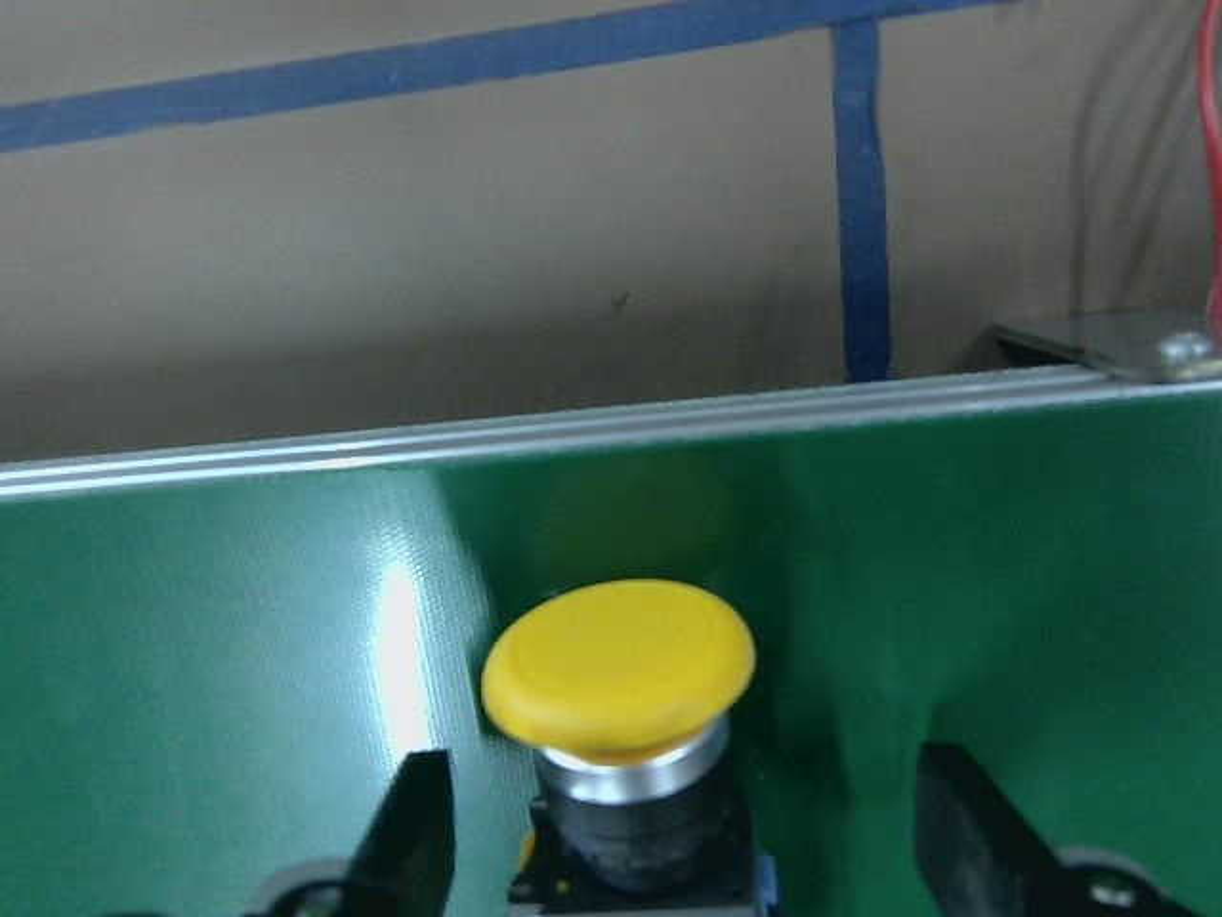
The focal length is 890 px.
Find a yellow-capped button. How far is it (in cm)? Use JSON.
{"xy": [617, 669], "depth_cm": 12.7}
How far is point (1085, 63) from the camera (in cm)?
18.5
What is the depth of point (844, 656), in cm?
14.7
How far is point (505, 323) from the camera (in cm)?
21.0
